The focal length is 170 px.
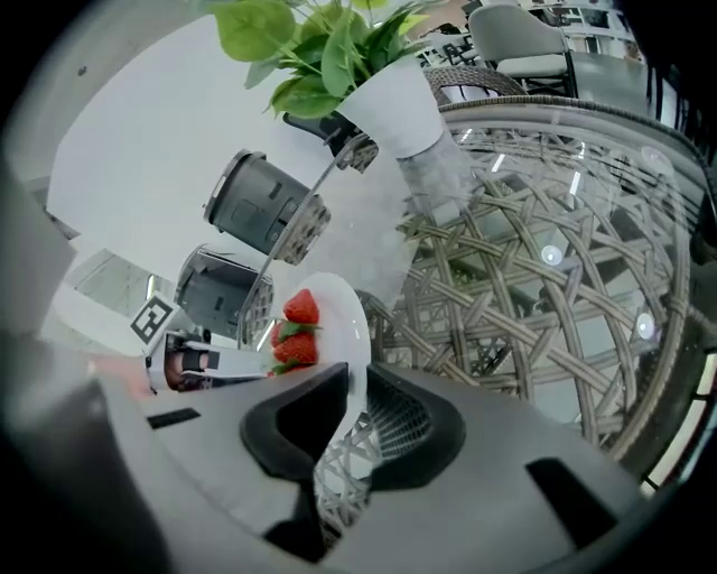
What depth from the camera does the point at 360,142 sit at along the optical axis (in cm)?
34.0

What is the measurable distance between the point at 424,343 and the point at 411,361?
0.60 inches

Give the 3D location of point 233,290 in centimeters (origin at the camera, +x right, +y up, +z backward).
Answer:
(-94.0, -4.9, -110.9)

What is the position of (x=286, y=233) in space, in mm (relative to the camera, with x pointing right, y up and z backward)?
(-192, 135, -421)

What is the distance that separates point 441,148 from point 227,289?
1.425 m

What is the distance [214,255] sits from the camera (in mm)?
1149

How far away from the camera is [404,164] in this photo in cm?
18.8

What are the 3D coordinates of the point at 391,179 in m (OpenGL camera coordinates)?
(0.043, 0.135, -0.197)

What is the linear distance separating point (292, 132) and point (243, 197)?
2.747 feet

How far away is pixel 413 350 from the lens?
11.0cm

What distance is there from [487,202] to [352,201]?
0.629 feet

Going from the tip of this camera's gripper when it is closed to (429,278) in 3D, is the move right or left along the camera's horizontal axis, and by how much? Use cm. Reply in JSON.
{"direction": "right", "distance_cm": 6.0}

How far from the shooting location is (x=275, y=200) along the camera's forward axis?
0.944 meters

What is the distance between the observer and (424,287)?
4.81 inches

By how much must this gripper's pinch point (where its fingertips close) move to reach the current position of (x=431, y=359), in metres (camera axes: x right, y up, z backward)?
(0.055, 0.005, 0.007)

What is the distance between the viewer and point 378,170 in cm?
22.9

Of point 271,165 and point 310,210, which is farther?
point 271,165

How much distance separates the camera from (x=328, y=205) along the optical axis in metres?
0.307

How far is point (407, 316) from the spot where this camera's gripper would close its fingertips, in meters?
0.055

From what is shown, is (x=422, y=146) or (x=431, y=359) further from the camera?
(x=422, y=146)

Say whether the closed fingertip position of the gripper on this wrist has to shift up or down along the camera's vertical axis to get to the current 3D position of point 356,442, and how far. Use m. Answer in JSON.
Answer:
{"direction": "down", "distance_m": 0.073}

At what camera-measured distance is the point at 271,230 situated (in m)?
1.037

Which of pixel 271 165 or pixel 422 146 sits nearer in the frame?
pixel 422 146

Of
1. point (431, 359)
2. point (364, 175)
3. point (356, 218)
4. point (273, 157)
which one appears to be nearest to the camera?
point (431, 359)

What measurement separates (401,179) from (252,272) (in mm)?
1501

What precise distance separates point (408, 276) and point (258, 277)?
44.3 cm

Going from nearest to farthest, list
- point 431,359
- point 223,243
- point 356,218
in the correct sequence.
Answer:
1. point 431,359
2. point 356,218
3. point 223,243
